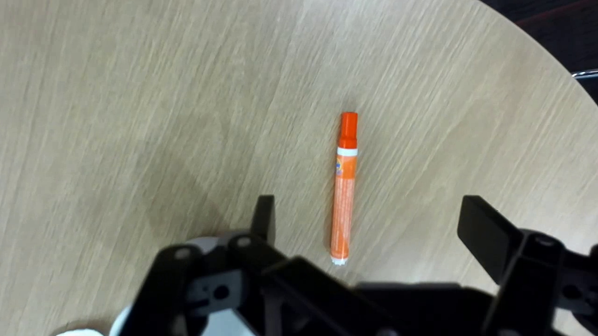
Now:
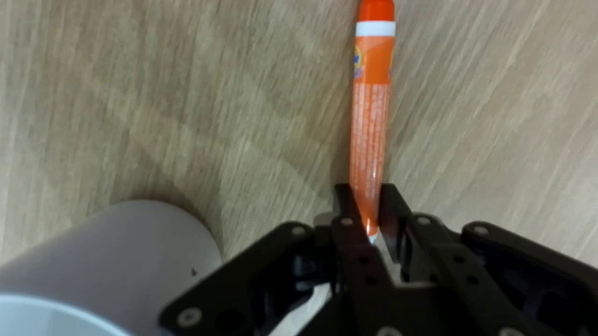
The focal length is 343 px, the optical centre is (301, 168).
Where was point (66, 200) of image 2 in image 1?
[158, 234]
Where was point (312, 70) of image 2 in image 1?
[319, 167]
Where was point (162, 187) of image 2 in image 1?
[221, 228]
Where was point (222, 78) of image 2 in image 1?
[267, 168]
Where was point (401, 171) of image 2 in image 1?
[365, 224]
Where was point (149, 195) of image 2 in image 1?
[212, 233]
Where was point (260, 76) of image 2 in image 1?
[289, 168]
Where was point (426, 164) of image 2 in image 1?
[378, 221]
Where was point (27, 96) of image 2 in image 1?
[148, 172]
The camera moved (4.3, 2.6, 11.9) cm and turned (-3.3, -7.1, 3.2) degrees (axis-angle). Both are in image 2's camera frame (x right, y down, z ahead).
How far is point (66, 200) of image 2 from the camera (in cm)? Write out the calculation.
Match in image 1: (158, 234)
Lens distortion: small
Corrected for the turn = (158, 234) rotated by (3.3, 7.1, -3.2) degrees = (210, 218)
Shift in x = 210 − 66 = 144 px
Pixels from centre = 210 − 301 = -91 px
Depth = (focal length × move right − pixels from centre × move ahead) ÷ shift = (343 × 4.3 − (-91) × 11.9) ÷ 144 = (1474.9 − (-1082.9)) ÷ 144 = 2557.8 ÷ 144 = 17.8 cm
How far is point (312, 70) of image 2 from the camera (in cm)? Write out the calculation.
Match in image 1: (319, 167)
Lens distortion: small
Corrected for the turn = (319, 167) rotated by (3.3, 7.1, -3.2) degrees = (362, 145)
Shift in y = 145 − 70 = 75 px
Pixels from centre = 145 − 168 = -23 px
Depth = (focal length × move down − pixels from centre × move ahead) ÷ shift = (343 × 2.6 − (-23) × 11.9) ÷ 75 = (891.8 − (-273.7)) ÷ 75 = 1165.5 ÷ 75 = 15.5 cm
